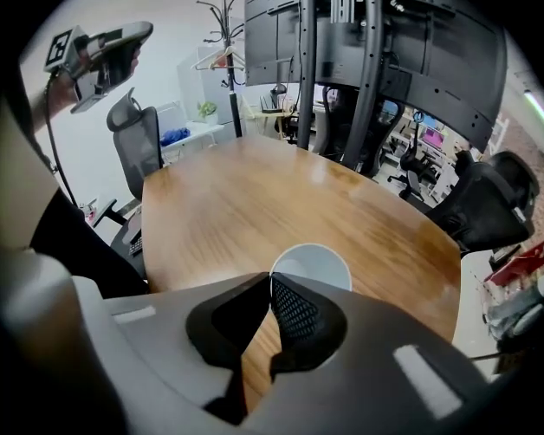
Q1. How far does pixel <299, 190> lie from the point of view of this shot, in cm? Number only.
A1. 30.6

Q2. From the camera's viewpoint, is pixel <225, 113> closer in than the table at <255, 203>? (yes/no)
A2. no

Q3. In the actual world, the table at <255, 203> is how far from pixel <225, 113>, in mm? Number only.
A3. 1385

